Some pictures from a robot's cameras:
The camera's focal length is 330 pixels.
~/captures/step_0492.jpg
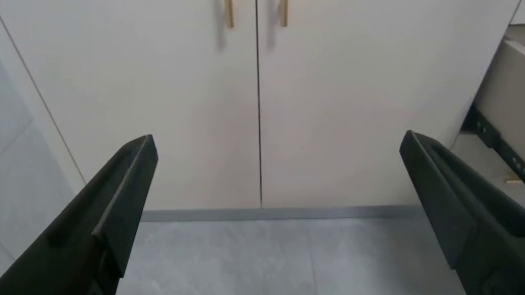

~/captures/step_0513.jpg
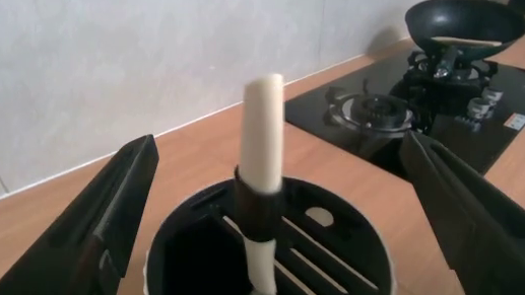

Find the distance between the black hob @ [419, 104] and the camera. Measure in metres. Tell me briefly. Roughly 0.694m.
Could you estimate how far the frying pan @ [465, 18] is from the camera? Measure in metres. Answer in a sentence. The frying pan @ [465, 18] sits about 0.904m away.
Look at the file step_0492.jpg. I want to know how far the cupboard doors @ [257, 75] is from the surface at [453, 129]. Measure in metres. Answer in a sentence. The distance is about 0.423m.
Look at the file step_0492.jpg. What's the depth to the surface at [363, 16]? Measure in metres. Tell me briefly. About 0.533m.
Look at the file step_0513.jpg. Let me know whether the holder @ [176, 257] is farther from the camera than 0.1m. Yes
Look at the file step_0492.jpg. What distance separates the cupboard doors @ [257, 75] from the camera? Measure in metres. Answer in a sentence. That's 0.594m.
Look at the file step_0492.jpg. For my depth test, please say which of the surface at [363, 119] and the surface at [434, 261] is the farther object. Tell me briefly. The surface at [434, 261], I'd say.
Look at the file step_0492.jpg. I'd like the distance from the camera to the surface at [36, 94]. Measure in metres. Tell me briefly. Maybe 0.595m.
